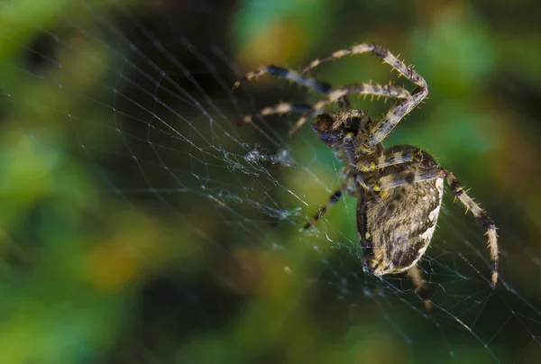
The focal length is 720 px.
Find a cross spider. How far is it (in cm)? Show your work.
Position in the image: (381, 168)
Opposite edges: (315, 60), (493, 286)
Apparent size = sqrt((493 - 315)^2 + (286 - 60)^2) = 288 px
Actual size ≈ 2.9 cm
Depth = focal length * actual size / apparent size = 720 * 2.9 / 288 = 7.2 cm
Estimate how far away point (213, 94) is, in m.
0.101
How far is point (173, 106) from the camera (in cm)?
9.9
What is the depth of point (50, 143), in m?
0.094
